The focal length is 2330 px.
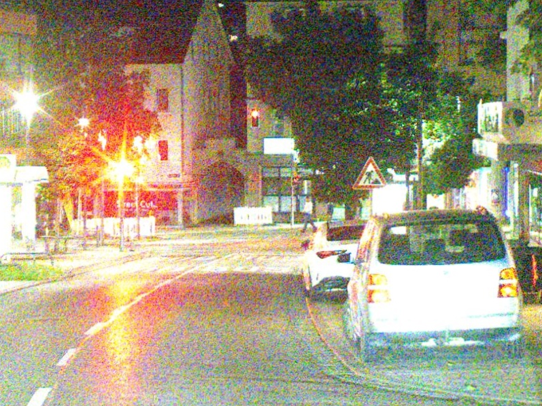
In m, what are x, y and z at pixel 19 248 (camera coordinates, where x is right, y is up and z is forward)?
(-6.73, -1.20, 62.15)

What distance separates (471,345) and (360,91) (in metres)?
31.7

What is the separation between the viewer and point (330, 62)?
55573 mm

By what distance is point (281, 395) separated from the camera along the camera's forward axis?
66.2 feet

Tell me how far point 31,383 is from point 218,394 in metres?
1.96

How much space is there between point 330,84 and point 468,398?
35.7 meters

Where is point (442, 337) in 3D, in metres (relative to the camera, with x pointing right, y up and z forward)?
(1.78, -1.39, 24.21)

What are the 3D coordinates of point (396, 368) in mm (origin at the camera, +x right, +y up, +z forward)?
(1296, -1701, 24176)

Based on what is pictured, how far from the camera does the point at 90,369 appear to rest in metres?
23.0

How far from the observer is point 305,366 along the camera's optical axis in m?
24.6

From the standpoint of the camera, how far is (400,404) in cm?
1925

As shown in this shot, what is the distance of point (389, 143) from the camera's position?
181ft

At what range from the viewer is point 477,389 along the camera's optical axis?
20.7m

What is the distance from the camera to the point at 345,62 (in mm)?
55279

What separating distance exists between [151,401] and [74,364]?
15.7 feet

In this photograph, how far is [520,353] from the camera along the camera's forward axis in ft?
83.7
